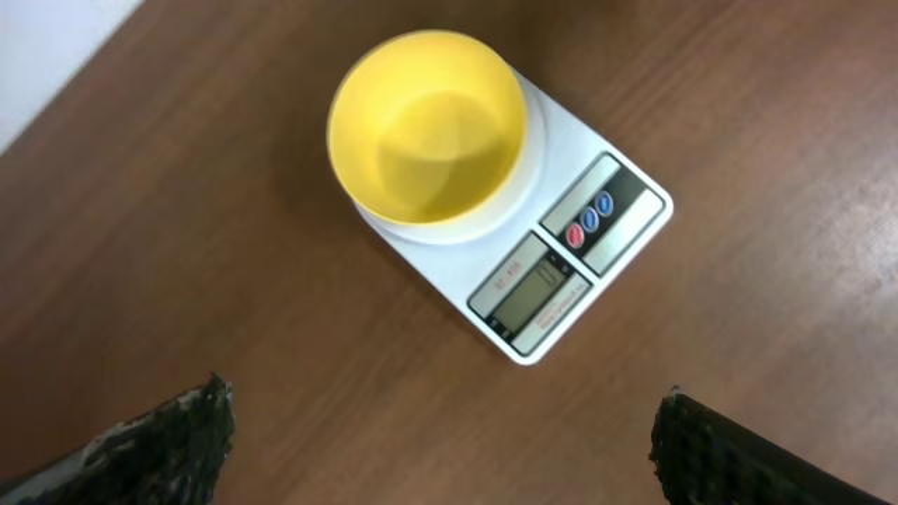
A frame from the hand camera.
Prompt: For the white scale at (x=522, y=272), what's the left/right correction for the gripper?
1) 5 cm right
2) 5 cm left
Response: 1)

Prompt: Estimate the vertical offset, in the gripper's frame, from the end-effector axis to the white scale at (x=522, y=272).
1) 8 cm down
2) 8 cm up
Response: 1)

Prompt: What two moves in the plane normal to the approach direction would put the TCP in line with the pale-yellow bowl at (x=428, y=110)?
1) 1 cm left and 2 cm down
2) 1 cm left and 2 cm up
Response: 2)

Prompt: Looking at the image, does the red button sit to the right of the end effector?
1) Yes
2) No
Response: 1)

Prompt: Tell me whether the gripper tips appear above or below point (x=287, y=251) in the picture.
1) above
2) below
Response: 2)

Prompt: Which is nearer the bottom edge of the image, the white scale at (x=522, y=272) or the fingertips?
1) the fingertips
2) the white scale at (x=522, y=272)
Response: 1)

